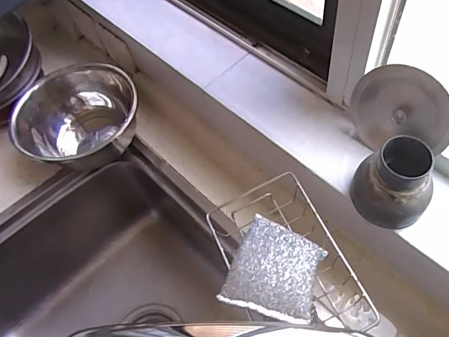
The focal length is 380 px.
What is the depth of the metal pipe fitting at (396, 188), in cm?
39.4
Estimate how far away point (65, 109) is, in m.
0.58
